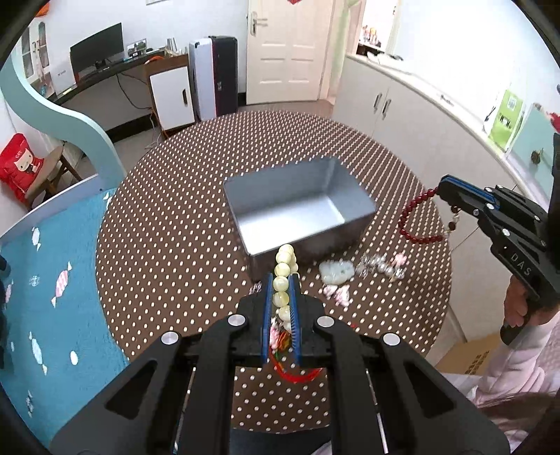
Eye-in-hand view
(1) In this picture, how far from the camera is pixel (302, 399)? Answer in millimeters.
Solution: about 158 mm
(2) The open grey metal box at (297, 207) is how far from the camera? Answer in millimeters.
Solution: about 290 mm
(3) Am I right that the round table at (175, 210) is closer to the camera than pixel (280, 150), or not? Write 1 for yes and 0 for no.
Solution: 1
